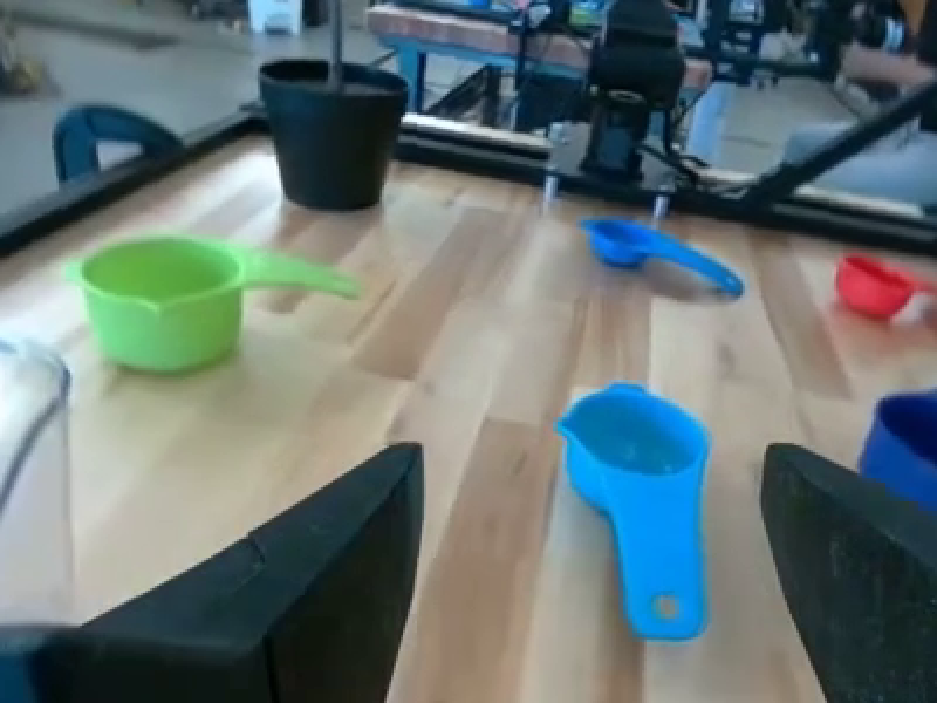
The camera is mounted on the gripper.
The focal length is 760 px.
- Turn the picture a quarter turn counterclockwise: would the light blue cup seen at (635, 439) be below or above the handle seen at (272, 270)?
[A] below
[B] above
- B
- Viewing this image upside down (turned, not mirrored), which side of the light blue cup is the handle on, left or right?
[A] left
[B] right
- B
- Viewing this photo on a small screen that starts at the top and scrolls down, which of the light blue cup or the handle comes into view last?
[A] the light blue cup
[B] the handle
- A
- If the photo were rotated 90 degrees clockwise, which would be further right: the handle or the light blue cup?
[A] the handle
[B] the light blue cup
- A
